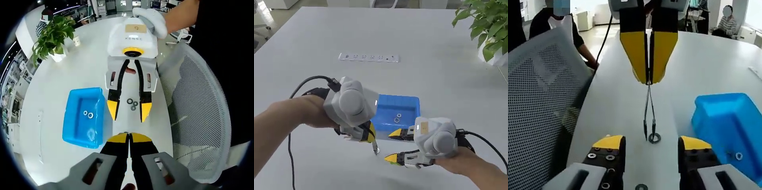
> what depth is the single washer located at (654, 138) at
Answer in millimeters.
189 millimetres
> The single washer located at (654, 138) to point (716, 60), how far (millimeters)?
400 millimetres
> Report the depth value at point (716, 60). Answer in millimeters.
394 millimetres
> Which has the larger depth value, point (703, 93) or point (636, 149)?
Point (703, 93)
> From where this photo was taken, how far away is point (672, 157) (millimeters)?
162 millimetres
